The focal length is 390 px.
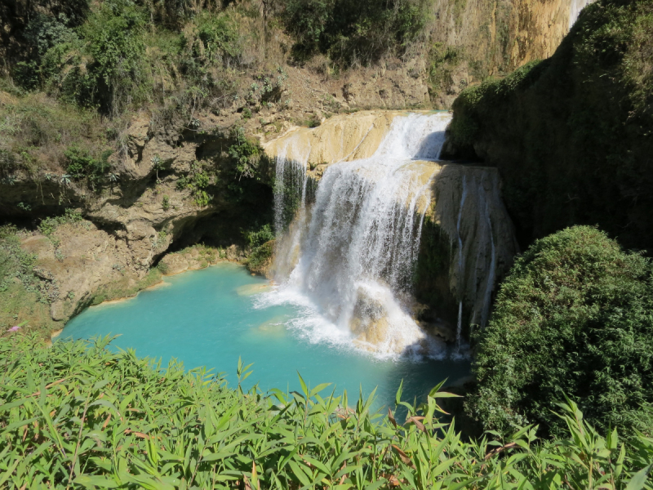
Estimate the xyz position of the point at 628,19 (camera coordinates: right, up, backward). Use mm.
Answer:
(5432, 4054, -7008)

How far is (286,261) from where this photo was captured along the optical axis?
14.5 m

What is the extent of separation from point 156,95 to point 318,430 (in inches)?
565

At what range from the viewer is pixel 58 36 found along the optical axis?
13875 mm

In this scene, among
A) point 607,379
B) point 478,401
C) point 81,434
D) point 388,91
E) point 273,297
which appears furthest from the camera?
point 388,91

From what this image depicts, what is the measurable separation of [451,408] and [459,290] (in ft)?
10.0

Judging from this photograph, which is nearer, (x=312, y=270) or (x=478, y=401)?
(x=478, y=401)

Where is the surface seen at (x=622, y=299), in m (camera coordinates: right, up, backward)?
(4.19, -0.77, -5.52)

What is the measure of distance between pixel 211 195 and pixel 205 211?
0.73 metres

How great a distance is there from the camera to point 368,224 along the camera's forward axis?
11078mm

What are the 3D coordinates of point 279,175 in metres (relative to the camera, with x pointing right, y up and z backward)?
(-1.68, 2.50, -13.97)

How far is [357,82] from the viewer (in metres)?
18.9

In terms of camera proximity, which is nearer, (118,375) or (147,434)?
(147,434)

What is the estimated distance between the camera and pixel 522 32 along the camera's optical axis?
771 inches

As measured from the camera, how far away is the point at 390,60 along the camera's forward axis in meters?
19.6

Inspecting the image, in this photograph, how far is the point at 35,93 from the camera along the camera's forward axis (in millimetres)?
13406

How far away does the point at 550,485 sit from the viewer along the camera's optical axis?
2.04m

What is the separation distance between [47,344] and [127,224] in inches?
185

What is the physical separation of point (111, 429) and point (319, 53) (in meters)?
20.0

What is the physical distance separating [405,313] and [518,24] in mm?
17529

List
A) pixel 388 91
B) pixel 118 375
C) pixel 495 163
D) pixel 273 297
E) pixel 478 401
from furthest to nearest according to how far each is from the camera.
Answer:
1. pixel 388 91
2. pixel 273 297
3. pixel 495 163
4. pixel 478 401
5. pixel 118 375

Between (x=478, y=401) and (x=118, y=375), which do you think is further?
(x=478, y=401)

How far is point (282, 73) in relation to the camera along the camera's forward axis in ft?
52.2
